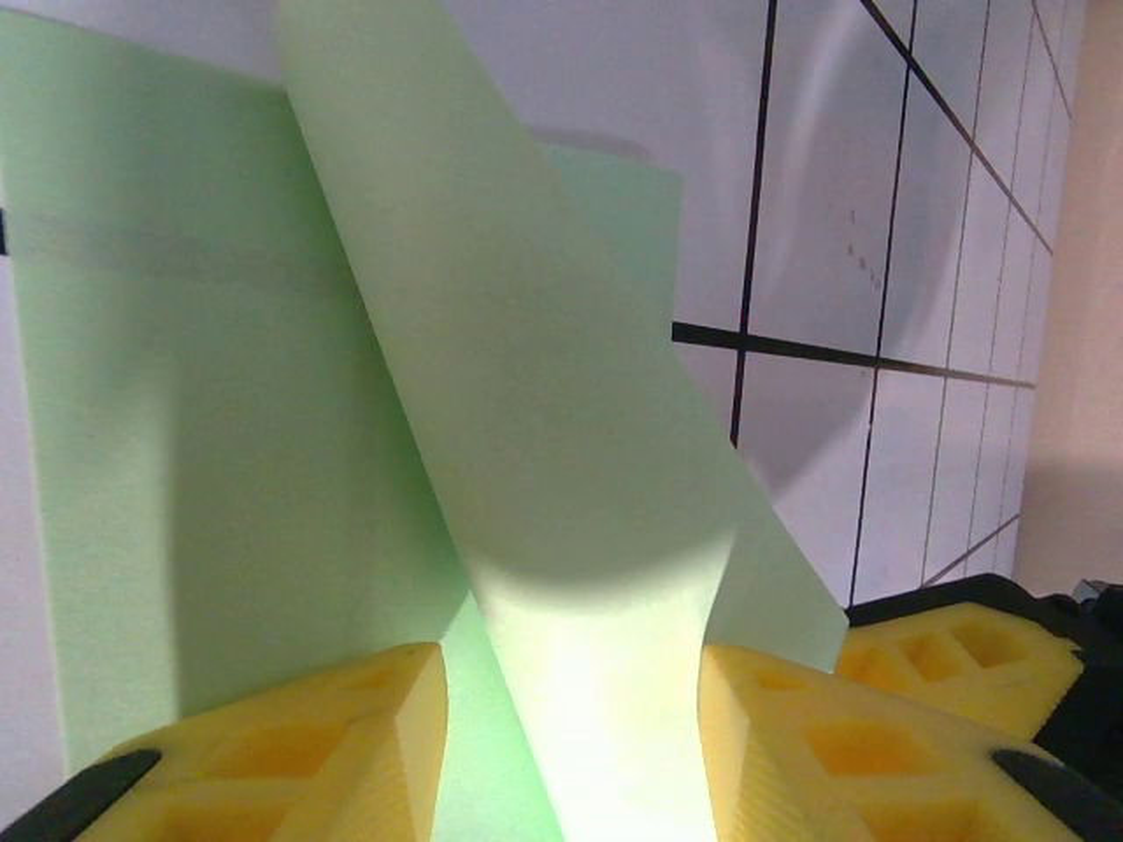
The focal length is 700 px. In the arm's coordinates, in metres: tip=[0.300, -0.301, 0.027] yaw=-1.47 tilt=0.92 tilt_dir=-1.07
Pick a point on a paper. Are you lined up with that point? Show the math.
Paper: pixel (527, 441)
Where the gripper would land if lowered vertically: (568, 677)
Offset right in the picture ≈ -0.008 m
Offset up in the picture ≈ 0.034 m
Picture right, in the arm's axes = (cos(yaw), sin(yaw)) = (cos(-1.47), sin(-1.47)) = (0.101, -0.995)
Picture up, in the arm's axes = (-sin(yaw), cos(yaw)) = (0.995, 0.101)
Move = offset right * picture right + offset up * picture up = -0.008 * (0.101, -0.995) + 0.034 * (0.995, 0.101) = (0.033, 0.011) m
Target = tip + move = (0.300, -0.301) + (0.033, 0.011) = (0.333, -0.290) m
Length of the move = sqrt(0.033^2 + 0.011^2) = 0.035 m
Lined up (within 0.02 m)? 0.035 >= 0.02, so no
